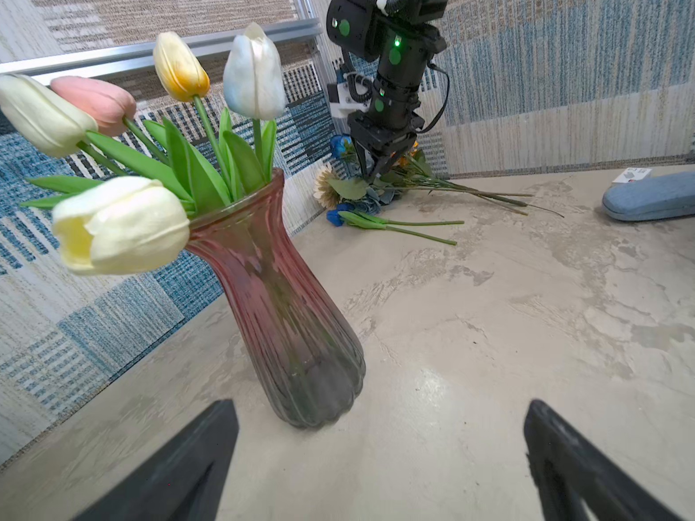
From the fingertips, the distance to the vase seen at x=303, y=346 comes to 175mm.
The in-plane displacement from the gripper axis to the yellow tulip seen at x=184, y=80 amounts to 144mm left and 91mm up.
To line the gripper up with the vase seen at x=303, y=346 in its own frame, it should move 60mm left and 98mm down.
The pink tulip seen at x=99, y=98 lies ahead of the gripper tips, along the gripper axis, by 160mm.
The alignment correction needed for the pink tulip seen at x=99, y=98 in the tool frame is 183mm left and 81mm up.
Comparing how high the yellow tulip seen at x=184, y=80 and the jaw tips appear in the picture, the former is higher.
